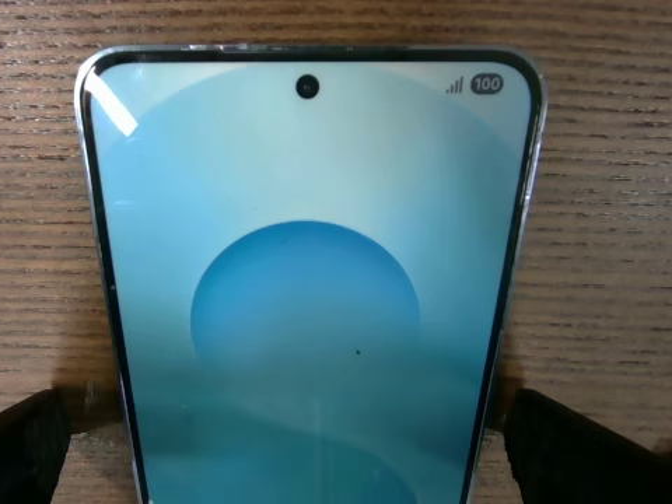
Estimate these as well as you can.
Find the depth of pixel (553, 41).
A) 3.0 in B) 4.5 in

A

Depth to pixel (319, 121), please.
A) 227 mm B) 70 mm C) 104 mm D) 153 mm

B

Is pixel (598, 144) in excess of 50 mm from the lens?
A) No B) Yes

B

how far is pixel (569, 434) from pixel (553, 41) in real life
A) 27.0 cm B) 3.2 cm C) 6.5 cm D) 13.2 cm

C

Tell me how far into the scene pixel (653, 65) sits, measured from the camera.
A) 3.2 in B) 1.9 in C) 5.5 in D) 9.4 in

A

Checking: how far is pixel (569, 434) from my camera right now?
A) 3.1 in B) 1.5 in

A

